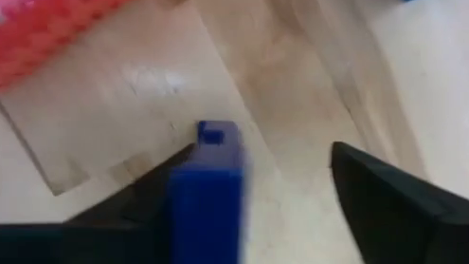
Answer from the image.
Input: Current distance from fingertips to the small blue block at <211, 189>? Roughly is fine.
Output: About 2 inches.
